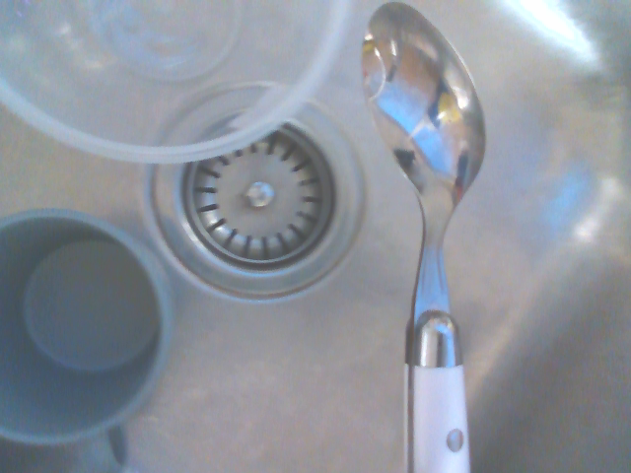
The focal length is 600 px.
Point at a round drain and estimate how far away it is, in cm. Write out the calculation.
Location: (259, 199)
Endpoints: (195, 231), (330, 177)
Span in pixels = √((330 - 195)² + (231 - 177)²) = 145 px
True span ≈ 7.8 cm
Depth = focal length · true span / span in pixels = 600 · 7.8 / 145 = 32.3 cm
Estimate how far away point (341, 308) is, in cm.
32.5
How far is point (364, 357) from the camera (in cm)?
32.7
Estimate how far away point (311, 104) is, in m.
0.32
